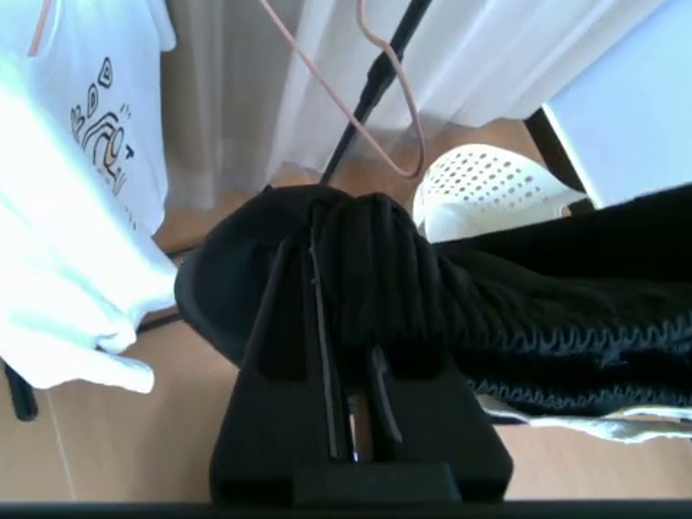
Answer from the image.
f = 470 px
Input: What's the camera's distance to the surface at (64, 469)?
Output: 40.7 inches.
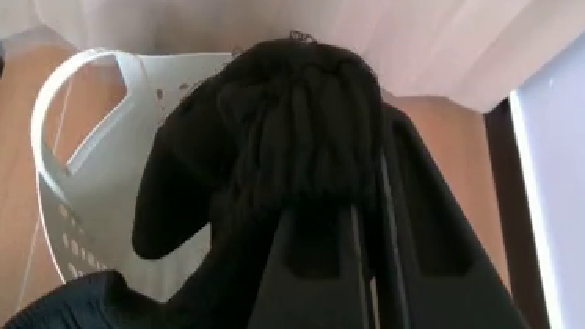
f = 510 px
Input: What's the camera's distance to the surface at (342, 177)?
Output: 3.5 inches.
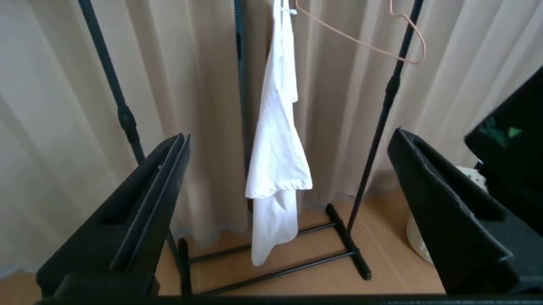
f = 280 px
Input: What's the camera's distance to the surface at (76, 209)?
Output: 41.4 inches.
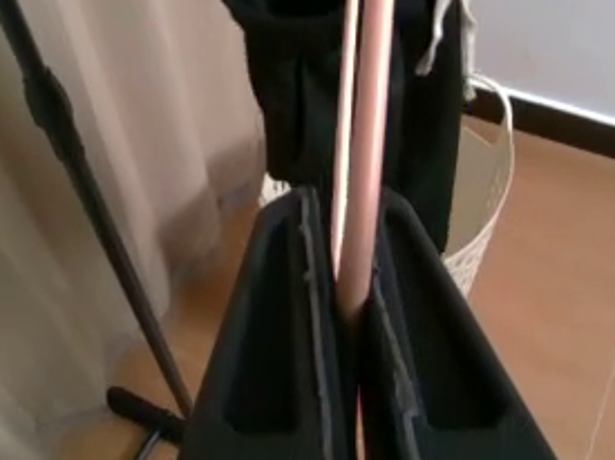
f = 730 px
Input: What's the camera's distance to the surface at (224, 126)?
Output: 55.2 inches.
